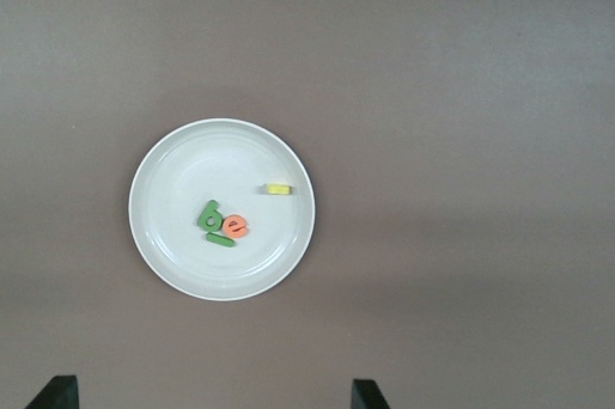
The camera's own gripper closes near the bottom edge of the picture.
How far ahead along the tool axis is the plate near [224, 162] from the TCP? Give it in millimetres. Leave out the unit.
347

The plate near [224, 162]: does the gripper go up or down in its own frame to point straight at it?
up

